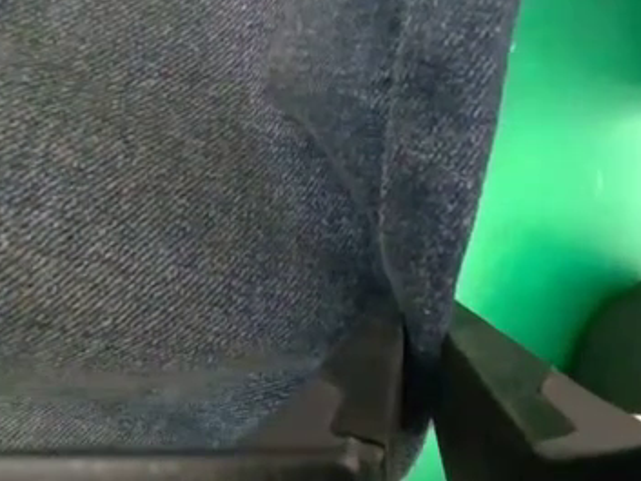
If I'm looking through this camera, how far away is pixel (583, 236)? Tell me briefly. In camera coordinates, pixel (583, 236) has a depth of 22.8 cm.
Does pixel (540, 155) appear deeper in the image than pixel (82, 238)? yes
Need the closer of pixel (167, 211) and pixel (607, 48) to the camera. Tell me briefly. Looking at pixel (167, 211) and pixel (607, 48), what sits nearer the lens is pixel (167, 211).
